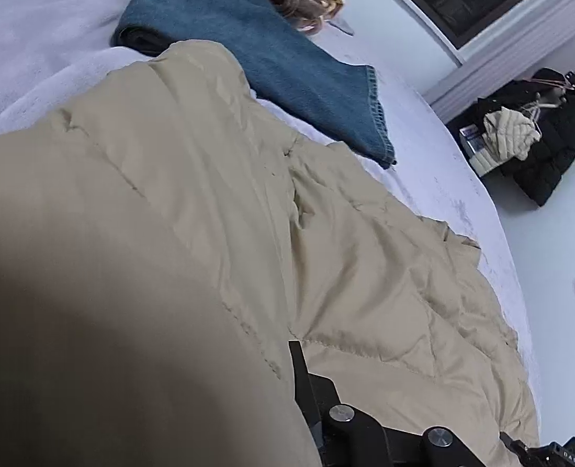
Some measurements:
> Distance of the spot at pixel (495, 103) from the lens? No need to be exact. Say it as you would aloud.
one hundred forty centimetres
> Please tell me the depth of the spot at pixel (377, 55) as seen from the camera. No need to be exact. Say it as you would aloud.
one hundred fifteen centimetres
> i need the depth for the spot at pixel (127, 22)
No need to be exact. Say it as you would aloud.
twenty-six centimetres
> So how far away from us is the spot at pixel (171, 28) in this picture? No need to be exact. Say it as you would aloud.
twenty-nine centimetres
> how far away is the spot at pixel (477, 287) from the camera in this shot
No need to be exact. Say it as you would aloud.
thirty-two centimetres
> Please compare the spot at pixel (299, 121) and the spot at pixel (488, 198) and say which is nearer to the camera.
the spot at pixel (299, 121)
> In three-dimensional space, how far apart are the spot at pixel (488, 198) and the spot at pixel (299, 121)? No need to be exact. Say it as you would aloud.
ninety-two centimetres
